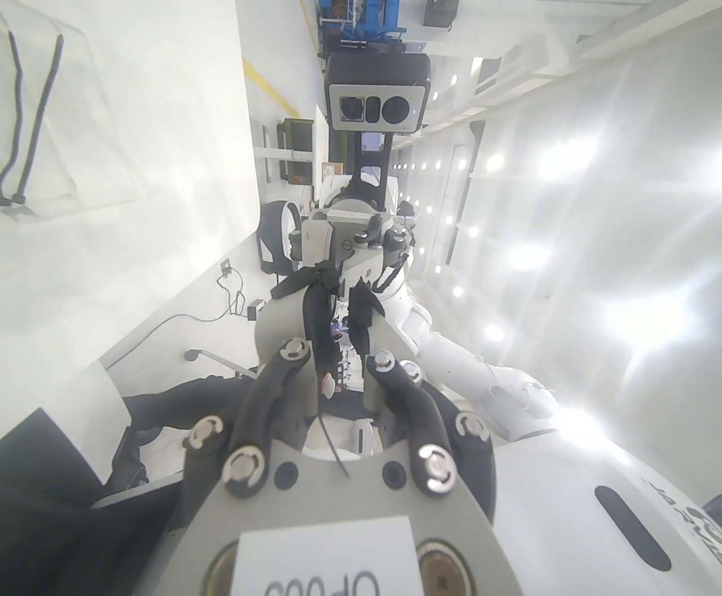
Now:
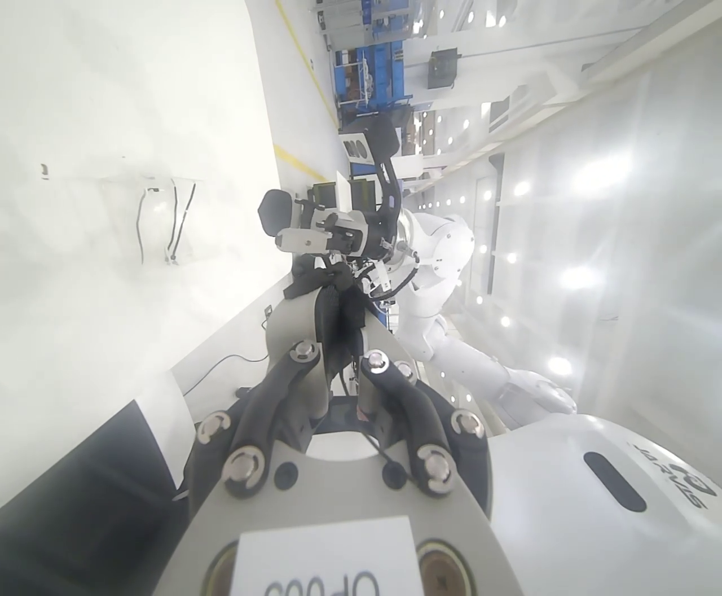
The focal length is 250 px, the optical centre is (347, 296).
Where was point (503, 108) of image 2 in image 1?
[493, 69]
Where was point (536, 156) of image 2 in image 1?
[514, 130]
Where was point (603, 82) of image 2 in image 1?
[592, 60]
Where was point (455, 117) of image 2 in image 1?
[444, 68]
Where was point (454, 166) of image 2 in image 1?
[435, 127]
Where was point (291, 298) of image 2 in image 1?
moved
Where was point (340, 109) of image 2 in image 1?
[322, 28]
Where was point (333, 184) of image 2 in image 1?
[309, 122]
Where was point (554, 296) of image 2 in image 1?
[503, 273]
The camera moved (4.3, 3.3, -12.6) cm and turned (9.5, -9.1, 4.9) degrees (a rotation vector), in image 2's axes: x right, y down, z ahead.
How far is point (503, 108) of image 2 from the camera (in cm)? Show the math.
Match in image 1: (493, 69)
Lens distortion: small
Without the rotation = (493, 69) rotated by (-9.5, 9.1, -4.9) degrees = (509, 106)
Disparity in x = 509 − 503 = 6 px, too small to triangulate
Estimated depth ≈ 481.3 cm
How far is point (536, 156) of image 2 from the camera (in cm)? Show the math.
Match in image 1: (514, 130)
Lens distortion: small
Without the rotation = (514, 130) rotated by (-9.5, 9.1, -4.9) degrees = (543, 154)
Disparity in x = 543 − 536 = 7 px, too small to triangulate
Estimated depth ≈ 469.2 cm
